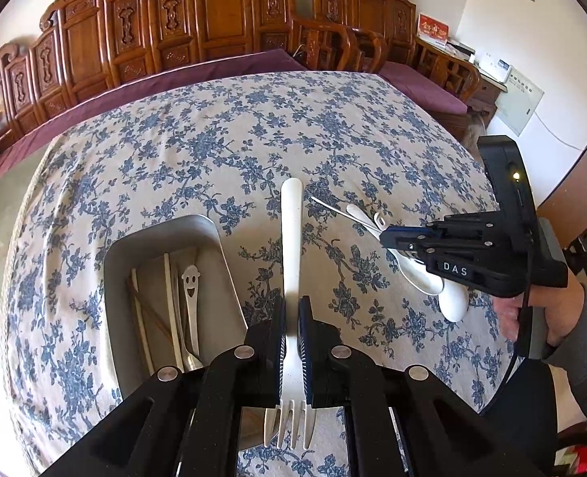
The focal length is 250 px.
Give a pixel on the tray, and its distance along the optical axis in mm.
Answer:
(164,233), 228 mm

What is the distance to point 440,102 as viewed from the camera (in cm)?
85.4

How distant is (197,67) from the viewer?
83.8 centimetres

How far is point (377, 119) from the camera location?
18.18 inches

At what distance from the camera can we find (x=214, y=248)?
0.262m

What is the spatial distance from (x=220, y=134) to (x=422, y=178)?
1.146 feet

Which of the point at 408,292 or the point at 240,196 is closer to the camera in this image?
the point at 408,292

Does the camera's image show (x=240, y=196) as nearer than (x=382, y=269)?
No

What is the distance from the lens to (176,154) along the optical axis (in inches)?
13.83

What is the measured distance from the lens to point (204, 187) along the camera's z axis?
0.316 metres

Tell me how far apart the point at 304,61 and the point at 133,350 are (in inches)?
45.99

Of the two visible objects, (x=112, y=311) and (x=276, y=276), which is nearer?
(x=112, y=311)

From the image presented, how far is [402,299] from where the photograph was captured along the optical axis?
10.01 inches

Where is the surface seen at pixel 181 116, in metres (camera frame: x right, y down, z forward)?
(-0.223, -0.244, 0.416)

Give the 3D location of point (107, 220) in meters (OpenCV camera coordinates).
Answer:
(-0.259, -0.027, 0.275)

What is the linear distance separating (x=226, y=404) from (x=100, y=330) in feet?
0.809

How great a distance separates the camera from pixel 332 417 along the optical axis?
0.184 m

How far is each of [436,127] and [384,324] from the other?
0.510 m
